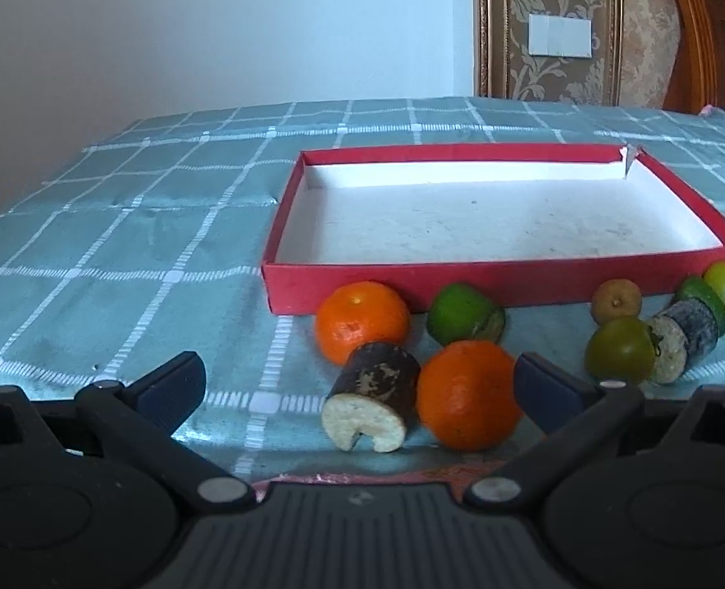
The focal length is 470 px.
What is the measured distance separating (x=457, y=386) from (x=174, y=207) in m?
0.32

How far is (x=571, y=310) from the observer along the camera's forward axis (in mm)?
246

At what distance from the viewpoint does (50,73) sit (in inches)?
27.81

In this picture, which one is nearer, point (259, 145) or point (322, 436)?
point (322, 436)

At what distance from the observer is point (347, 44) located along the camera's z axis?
82.8 centimetres

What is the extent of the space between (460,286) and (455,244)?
0.09m

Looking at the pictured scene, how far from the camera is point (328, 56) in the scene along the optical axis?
0.83m

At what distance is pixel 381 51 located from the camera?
0.85 meters

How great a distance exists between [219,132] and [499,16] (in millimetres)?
599

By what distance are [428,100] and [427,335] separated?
1.704ft

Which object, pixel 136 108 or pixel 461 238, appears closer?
pixel 461 238

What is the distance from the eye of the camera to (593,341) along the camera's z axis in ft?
0.65

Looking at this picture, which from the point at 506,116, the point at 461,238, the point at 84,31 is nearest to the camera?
the point at 461,238

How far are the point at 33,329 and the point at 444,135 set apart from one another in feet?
1.51

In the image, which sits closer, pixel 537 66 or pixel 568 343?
pixel 568 343

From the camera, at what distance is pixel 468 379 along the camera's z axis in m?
0.17

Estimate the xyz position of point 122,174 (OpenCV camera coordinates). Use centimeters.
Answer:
(-27.1, -12.9, 46.5)

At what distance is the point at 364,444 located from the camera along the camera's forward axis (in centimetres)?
18.5

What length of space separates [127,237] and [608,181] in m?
0.43

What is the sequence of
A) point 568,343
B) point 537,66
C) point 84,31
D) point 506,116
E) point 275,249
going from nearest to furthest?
point 568,343, point 275,249, point 506,116, point 84,31, point 537,66

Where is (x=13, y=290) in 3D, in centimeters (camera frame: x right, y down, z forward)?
(-26.2, 0.5, 28.0)

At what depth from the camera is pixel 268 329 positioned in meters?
0.25

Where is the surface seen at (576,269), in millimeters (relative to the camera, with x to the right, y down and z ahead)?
(114, -11, 231)
